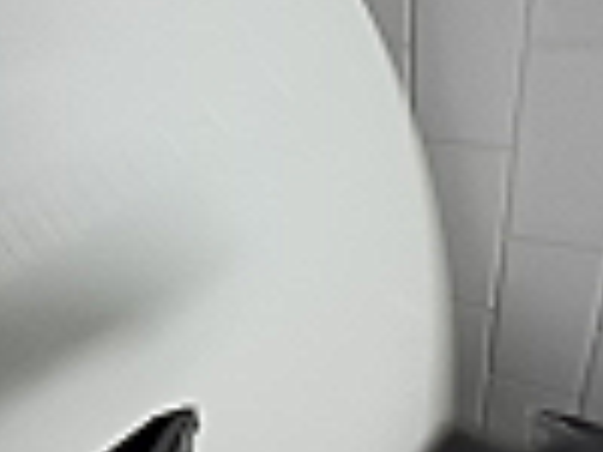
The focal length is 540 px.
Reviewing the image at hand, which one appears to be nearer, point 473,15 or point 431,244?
point 473,15

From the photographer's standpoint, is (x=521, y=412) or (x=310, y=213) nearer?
(x=310, y=213)

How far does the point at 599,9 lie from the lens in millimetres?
323

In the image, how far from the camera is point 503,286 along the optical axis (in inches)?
16.65

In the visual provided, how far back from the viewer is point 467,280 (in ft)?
1.428

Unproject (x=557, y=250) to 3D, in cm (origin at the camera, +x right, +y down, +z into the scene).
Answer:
(18.0, 1.7, 39.1)

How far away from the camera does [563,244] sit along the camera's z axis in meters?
0.388

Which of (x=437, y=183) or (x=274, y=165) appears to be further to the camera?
(x=437, y=183)

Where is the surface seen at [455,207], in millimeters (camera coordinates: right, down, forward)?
(116, -14, 416)

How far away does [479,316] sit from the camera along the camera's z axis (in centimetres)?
44.3

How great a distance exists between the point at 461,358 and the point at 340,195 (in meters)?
0.209

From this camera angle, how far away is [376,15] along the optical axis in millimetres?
385

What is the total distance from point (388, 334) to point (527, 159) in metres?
0.155

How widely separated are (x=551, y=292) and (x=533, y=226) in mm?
54

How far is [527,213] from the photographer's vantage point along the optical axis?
0.391m

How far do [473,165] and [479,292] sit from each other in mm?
104

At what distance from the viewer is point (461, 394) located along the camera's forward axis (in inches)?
19.23
